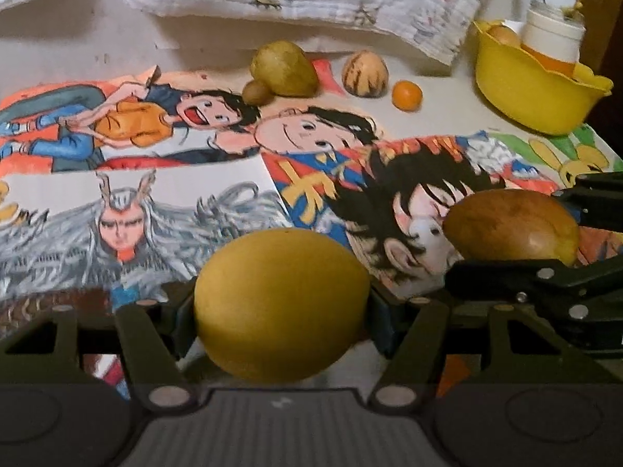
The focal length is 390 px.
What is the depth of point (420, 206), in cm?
28.0
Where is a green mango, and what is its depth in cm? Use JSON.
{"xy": [284, 70], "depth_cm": 36.5}
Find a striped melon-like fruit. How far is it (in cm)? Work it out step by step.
Position in the image: (365, 73)
Opposite edges: (341, 74), (389, 74)
Apparent size = 389 − 341 = 48 px
True size ≈ 5.3 cm
Distance = focal length × true size / apparent size = 390 × 5.3 / 48 = 43.1 cm
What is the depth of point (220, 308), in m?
0.11
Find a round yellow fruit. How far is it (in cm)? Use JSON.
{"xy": [282, 304], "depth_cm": 10.8}
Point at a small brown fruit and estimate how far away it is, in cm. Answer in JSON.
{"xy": [257, 91], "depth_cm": 36.5}
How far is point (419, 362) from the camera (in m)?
0.07
